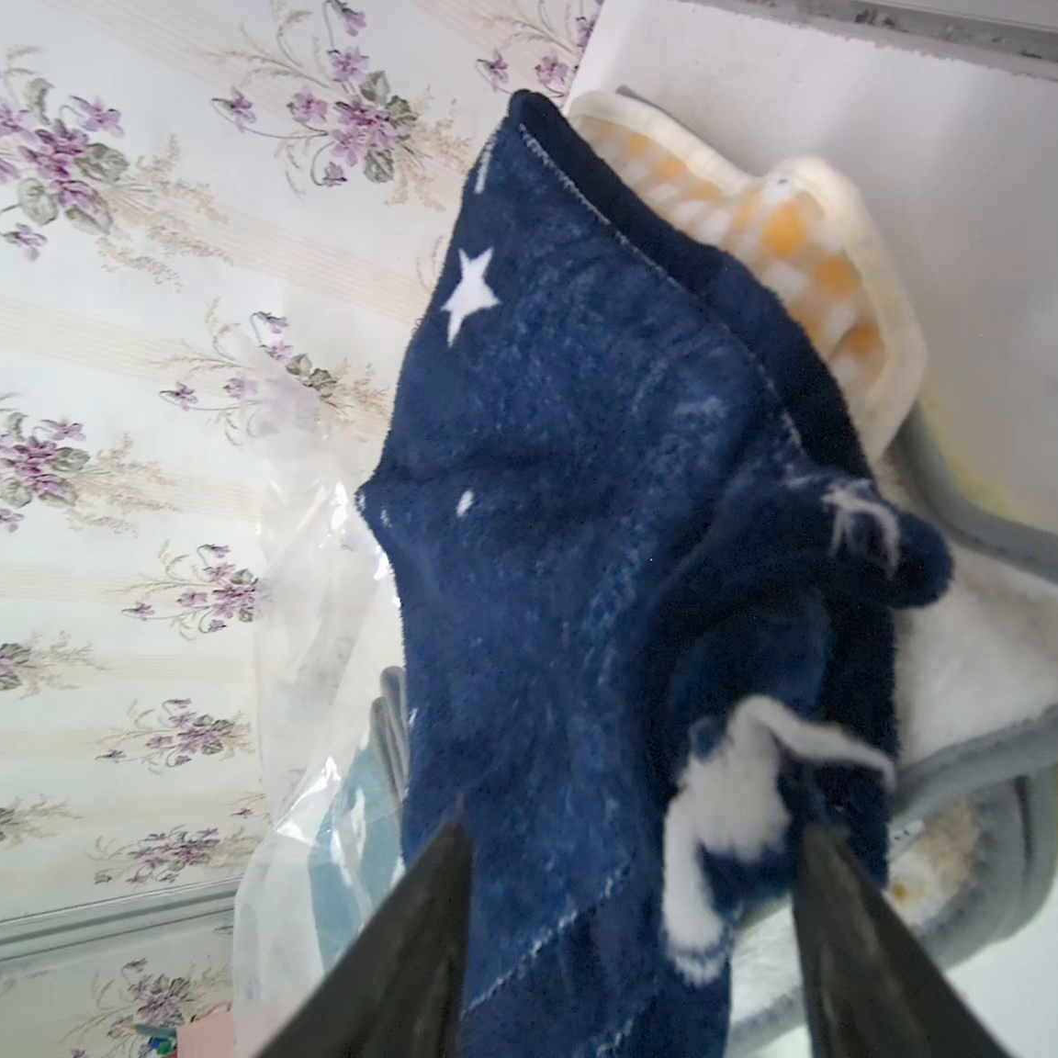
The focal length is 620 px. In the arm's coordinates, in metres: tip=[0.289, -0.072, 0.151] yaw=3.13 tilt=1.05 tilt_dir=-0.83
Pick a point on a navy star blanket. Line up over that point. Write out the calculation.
Navy star blanket: at (655, 558)
Where the gripper would land: (893, 787)
Error right in the picture ≈ -0.025 m
Error up in the picture ≈ 0.049 m
Picture right, in the arm's axes = (cos(yaw), sin(yaw)) = (cos(3.13), sin(3.13)) = (-1.000, 0.012)
Picture up, in the arm's axes = (-sin(yaw), cos(yaw)) = (-0.012, -1.000)
Move = error right × picture right + error up × picture up = -0.025 × (-1.000, 0.012) + 0.049 × (-0.012, -1.000) = (0.024, -0.049) m
Target = tip + move = (0.289, -0.072) + (0.024, -0.049) = (0.313, -0.121) m
Distance to move = √(0.024² + (-0.049)²) = 0.055 m
Already lined up (within 0.02 m)? 0.055 ≥ 0.02, so no
